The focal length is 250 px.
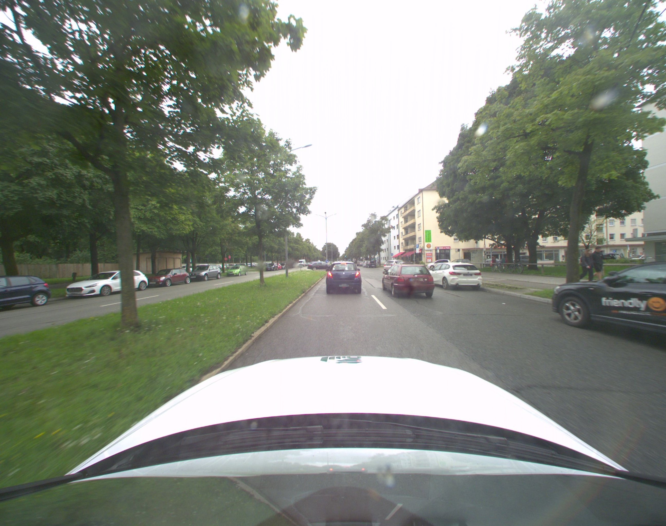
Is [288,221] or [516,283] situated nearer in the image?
[288,221]

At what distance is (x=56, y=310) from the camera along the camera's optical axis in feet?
31.1

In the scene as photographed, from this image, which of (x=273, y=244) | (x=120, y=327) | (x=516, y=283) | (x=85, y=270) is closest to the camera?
(x=120, y=327)

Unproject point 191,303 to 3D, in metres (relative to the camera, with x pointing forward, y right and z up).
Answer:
(8.24, -4.84, -1.38)

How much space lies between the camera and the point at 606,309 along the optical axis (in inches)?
200

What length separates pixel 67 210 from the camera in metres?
15.1

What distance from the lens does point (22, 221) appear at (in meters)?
15.8

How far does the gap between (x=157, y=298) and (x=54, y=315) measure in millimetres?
3684

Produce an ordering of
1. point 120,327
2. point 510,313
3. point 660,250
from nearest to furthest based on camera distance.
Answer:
point 120,327, point 510,313, point 660,250

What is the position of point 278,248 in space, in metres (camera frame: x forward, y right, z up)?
(61.85, -14.57, 3.27)

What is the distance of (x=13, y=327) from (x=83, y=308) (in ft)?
10.8

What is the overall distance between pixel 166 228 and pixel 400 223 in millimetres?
55489

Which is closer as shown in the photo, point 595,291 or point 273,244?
point 595,291

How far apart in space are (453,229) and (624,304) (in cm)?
2354

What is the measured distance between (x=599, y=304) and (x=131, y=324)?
9368 millimetres

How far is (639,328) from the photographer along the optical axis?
14.7ft

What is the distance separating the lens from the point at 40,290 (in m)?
11.3

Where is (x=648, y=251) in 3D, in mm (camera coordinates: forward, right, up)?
(23196, 28919, 952)

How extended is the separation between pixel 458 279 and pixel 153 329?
12.5 metres

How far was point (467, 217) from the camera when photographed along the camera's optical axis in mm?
21906

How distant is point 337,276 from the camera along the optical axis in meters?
11.3

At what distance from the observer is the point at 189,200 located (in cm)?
575

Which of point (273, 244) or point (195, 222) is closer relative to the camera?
point (195, 222)
